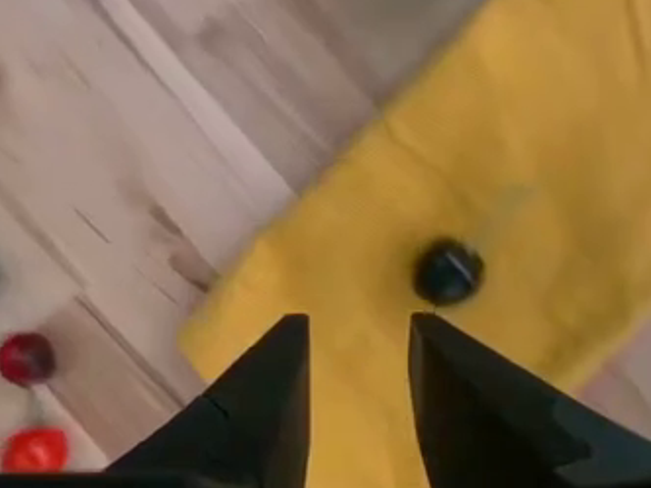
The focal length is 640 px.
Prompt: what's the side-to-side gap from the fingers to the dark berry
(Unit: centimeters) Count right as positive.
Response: 4

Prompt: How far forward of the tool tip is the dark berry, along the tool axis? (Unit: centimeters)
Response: 10

